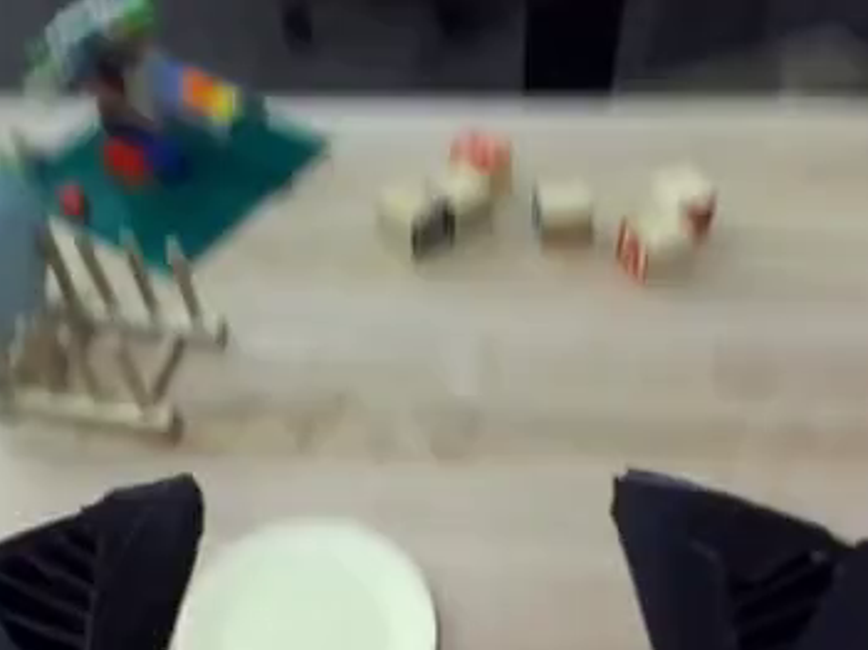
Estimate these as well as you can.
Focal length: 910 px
The depth of the block at x=416, y=211 is 52.8 centimetres.
The width across the block at x=416, y=211 works out to 4.6 centimetres.
